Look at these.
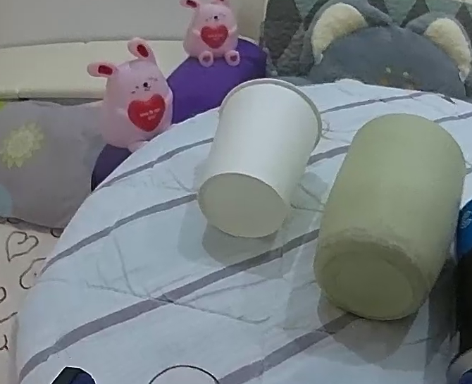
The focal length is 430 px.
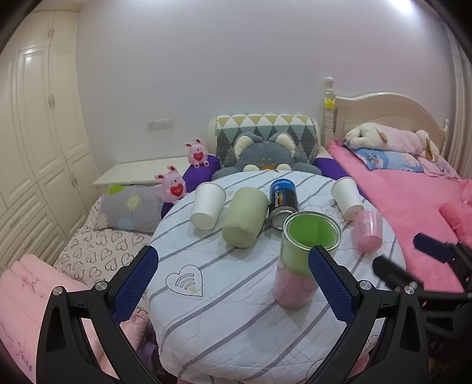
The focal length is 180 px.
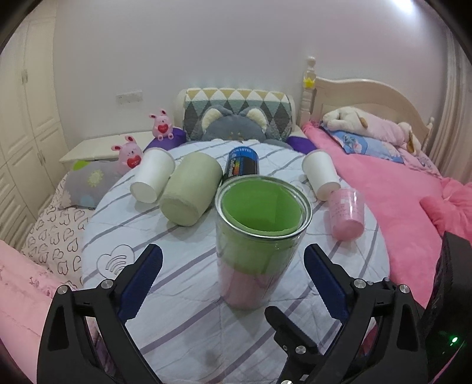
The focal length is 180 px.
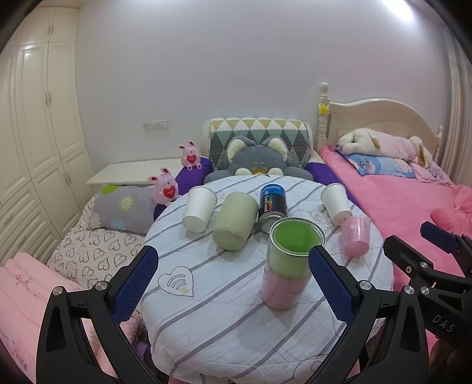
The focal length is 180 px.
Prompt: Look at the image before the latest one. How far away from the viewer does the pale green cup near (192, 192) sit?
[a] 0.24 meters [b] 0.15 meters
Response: a

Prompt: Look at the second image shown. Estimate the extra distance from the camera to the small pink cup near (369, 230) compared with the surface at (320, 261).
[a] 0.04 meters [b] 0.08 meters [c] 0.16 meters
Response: c

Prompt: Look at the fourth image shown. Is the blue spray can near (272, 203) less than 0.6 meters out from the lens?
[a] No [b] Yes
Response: b

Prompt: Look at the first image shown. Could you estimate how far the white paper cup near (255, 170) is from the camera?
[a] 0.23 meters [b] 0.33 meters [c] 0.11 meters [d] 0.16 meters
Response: a

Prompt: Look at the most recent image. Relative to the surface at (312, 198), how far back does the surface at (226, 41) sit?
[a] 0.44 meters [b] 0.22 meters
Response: a

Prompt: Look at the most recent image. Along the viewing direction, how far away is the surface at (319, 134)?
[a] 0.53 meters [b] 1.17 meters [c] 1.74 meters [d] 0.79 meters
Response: b

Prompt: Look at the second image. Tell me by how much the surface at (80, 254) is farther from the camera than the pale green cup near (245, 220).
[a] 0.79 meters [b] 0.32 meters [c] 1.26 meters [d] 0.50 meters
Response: d

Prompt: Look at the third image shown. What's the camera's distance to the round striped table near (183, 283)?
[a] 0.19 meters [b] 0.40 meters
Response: a

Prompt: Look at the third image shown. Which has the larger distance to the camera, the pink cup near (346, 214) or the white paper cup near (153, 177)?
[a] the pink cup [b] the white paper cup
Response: b

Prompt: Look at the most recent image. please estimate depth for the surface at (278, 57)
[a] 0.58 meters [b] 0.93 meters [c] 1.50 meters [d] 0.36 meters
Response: b

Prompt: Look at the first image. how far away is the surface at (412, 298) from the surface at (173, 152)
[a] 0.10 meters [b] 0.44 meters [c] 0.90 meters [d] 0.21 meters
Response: d

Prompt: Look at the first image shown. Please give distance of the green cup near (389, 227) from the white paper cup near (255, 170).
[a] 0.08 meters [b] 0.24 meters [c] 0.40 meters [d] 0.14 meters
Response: a

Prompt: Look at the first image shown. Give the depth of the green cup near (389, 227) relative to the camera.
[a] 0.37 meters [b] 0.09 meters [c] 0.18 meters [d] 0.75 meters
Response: c

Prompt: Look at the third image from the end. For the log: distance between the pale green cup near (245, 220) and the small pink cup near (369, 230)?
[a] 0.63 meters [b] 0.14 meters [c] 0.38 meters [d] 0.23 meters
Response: d

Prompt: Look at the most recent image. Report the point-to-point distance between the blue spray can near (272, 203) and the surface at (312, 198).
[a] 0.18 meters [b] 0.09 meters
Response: a

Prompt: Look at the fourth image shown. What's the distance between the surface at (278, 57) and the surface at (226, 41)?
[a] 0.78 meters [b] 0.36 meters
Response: b

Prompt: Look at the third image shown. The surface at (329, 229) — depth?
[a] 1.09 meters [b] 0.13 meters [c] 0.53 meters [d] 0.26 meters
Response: d

